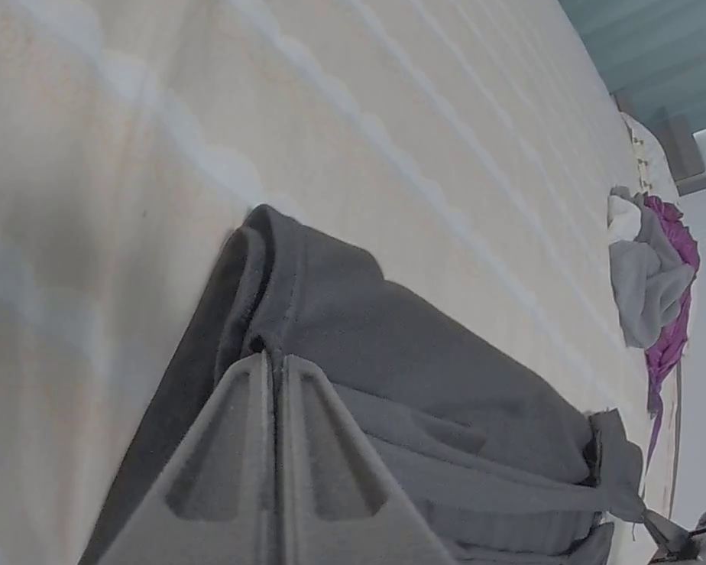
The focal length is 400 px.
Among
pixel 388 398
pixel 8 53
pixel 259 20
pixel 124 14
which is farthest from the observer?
pixel 388 398

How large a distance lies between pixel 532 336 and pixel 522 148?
176 mm

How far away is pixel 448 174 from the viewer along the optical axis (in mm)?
252

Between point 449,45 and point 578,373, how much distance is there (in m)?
0.344

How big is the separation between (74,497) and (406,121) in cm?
23.4

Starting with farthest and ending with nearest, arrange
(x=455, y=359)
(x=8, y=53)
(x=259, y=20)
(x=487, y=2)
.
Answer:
(x=487, y=2), (x=455, y=359), (x=259, y=20), (x=8, y=53)

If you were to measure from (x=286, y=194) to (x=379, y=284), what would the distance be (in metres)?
0.057

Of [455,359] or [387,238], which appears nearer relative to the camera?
[387,238]

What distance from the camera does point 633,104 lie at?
62.17 inches

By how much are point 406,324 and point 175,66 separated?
0.152 m

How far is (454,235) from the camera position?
9.72 inches

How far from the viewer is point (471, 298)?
25.3 centimetres

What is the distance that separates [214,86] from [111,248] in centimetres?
7.5

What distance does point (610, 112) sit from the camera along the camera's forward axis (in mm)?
1032

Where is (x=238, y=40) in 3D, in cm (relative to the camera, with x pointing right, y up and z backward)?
(-4.7, 10.1, -14.3)

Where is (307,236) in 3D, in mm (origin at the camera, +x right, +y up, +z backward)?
(-17, 17, -150)

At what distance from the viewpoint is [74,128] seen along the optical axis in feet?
0.315

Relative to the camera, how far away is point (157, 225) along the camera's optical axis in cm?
11.8

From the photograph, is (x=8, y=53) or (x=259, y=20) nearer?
(x=8, y=53)

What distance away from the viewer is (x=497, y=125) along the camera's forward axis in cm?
33.0

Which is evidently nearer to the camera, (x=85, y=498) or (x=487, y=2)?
(x=85, y=498)

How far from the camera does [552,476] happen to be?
32.6cm

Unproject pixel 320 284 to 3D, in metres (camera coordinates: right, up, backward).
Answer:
(-0.012, -0.001, -0.154)
